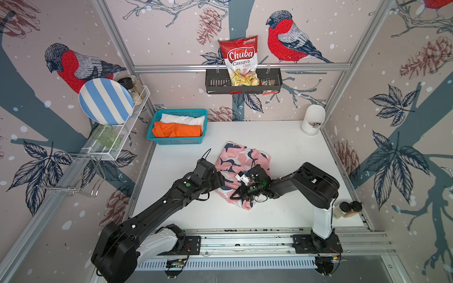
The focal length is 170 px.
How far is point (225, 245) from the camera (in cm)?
76.4
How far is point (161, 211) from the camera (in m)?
0.486
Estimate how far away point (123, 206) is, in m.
0.884
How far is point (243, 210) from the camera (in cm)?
82.5
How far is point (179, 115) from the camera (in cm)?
119.7
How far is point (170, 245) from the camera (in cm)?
61.3
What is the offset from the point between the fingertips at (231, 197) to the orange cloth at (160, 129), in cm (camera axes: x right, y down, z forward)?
-45.0, -35.7, 20.7
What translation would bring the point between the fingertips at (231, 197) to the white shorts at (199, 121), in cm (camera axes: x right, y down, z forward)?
-21.1, -41.1, 26.4
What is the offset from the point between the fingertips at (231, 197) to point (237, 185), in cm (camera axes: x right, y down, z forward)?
3.4, -5.1, 4.4
